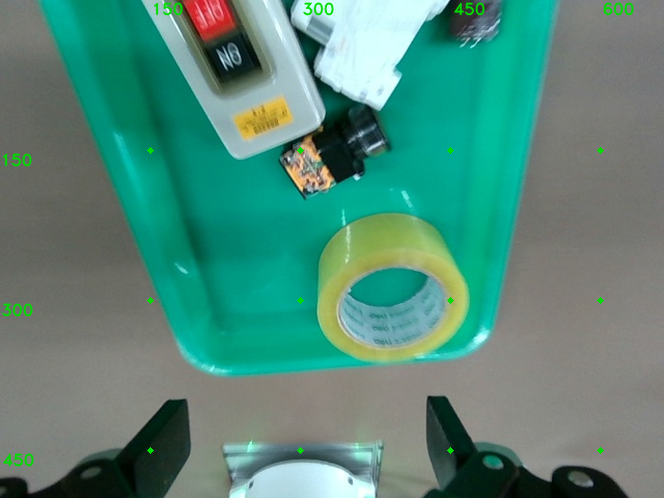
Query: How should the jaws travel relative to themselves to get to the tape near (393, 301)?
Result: right: 0.060 m, up: 0.003 m, forward: 0.191 m
